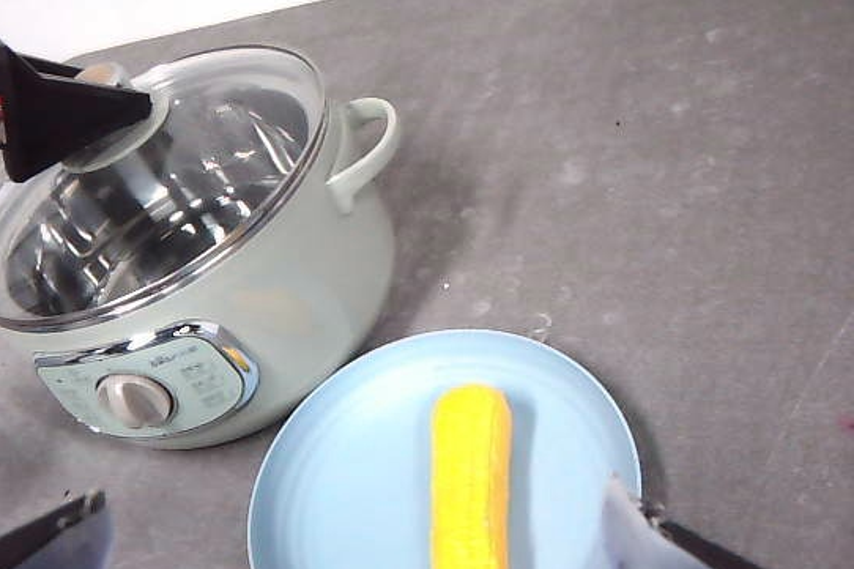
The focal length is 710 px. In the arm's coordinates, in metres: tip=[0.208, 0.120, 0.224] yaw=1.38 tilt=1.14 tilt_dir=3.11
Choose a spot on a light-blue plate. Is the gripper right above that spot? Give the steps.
Light-blue plate: at (336, 535)
Going straight down, the gripper lands: below the image
Gap right in the image ≈ -0.084 m
Gap up in the image ≈ 0.122 m
Image right, in the arm's axes = (cos(yaw), sin(yaw)) = (cos(1.38), sin(1.38)) = (0.190, 0.982)
Image up, in the arm's axes = (-sin(yaw), cos(yaw)) = (-0.982, 0.190)
Move = gap right × image right + gap up × image up = -0.084 × (0.190, 0.982) + 0.122 × (-0.982, 0.190) = (-0.136, -0.059) m
New position = tip + move = (0.208, 0.120) + (-0.136, -0.059) = (0.072, 0.061) m
Length of the move = √((-0.136)² + (-0.059)²) = 0.148 m
Lined up (within 0.02 m)? 0.148 ≥ 0.02, so no
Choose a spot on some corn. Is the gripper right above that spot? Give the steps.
Corn: at (471, 519)
Going straight down, the gripper lands: below the image
Gap right in the image ≈ -0.005 m
Gap up in the image ≈ 0.098 m
Image right, in the arm's axes = (cos(yaw), sin(yaw)) = (cos(1.38), sin(1.38)) = (0.190, 0.982)
Image up, in the arm's axes = (-sin(yaw), cos(yaw)) = (-0.982, 0.190)
Move = gap right × image right + gap up × image up = -0.005 × (0.190, 0.982) + 0.098 × (-0.982, 0.190) = (-0.097, 0.014) m
New position = tip + move = (0.208, 0.120) + (-0.097, 0.014) = (0.111, 0.134) m
Length of the move = √((-0.097)² + 0.014²) = 0.098 m
Lined up (within 0.02 m)? 0.098 ≥ 0.02, so no
